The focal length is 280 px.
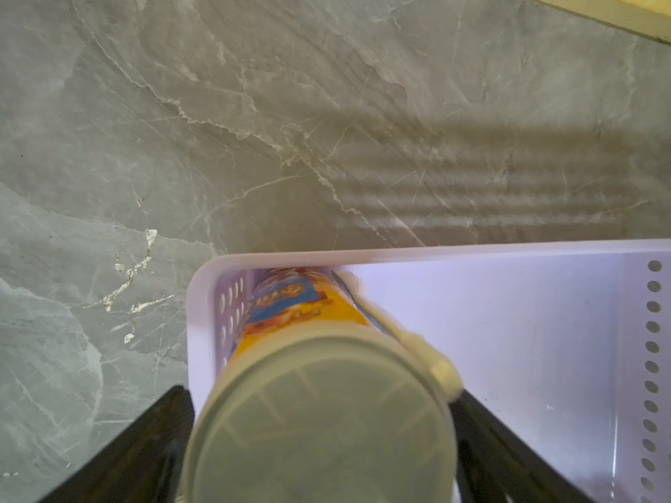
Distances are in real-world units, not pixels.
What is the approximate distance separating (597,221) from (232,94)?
1.011 ft

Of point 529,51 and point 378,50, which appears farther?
point 529,51

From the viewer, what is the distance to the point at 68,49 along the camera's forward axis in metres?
0.165

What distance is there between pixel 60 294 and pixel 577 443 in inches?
16.58

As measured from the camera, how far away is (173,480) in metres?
0.085

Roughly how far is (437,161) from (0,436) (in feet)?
1.171

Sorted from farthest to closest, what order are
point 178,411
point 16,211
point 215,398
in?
point 16,211
point 178,411
point 215,398

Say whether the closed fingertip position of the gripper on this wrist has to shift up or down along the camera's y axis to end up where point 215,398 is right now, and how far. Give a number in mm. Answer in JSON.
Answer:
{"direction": "up", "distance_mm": 17}

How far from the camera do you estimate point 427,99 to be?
8.51 inches

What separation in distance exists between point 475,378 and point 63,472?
1.017 ft

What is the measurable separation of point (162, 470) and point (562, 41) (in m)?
0.355

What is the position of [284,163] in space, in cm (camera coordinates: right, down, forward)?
(-3.8, -6.0, 19.8)

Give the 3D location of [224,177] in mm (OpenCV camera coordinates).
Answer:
(-79, -49, 191)

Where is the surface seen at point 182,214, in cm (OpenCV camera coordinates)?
(-10.7, -2.4, 18.7)

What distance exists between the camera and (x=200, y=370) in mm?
121

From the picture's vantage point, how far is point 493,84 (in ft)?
0.743

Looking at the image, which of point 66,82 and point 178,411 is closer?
point 178,411

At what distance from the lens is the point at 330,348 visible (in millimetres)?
66

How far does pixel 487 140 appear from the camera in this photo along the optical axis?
8.99 inches

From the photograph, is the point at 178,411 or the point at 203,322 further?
the point at 203,322

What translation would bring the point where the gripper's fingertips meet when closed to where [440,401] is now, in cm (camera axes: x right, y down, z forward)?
(3.3, -1.3, -2.3)

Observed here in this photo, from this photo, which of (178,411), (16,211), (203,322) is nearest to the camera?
(178,411)

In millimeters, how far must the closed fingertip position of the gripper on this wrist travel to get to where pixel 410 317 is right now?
143

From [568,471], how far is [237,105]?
389 mm

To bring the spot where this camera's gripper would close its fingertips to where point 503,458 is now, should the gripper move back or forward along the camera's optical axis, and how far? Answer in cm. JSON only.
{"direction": "back", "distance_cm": 2.6}

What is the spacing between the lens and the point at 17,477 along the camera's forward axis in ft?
0.583

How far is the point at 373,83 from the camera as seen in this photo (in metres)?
0.207
